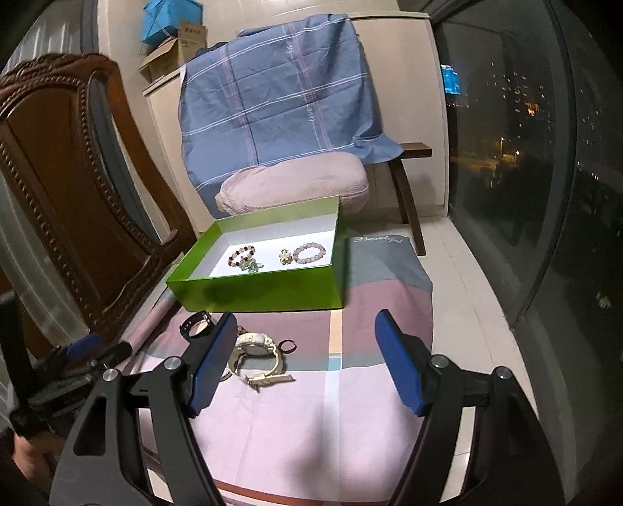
> Which is farther from the spot the photo was taken from, the spot at (433, 197) or the spot at (326, 335)?
The spot at (433, 197).
> Which is farther from the spot the photo was taken from, the spot at (478, 260) or the spot at (425, 202)?
The spot at (425, 202).
> Which is farther from the spot the photo was taken from, the spot at (439, 184) or the spot at (377, 297)?
The spot at (439, 184).
> Can you tell how far the spot at (110, 201) is from the camera (cm)?
29.9cm.
> Kindly provide the distance between the spot at (377, 297) and the spot at (478, 260). I need it in cm.
87.0cm.
